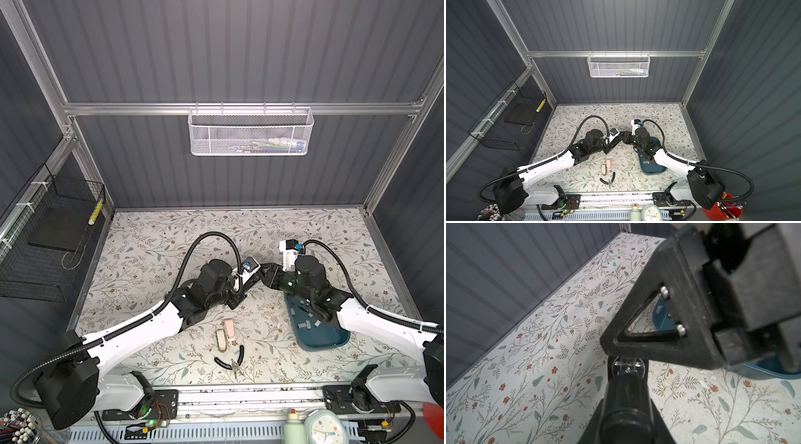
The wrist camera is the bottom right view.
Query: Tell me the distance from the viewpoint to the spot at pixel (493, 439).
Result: About 274 millimetres.
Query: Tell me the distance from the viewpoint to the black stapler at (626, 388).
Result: About 70 millimetres.
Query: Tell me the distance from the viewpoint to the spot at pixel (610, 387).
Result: About 73 millimetres.
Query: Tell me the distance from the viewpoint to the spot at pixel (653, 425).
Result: About 65 millimetres.
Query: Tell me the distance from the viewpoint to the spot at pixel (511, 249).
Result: About 380 millimetres.
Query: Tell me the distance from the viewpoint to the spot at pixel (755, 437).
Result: About 196 millimetres.
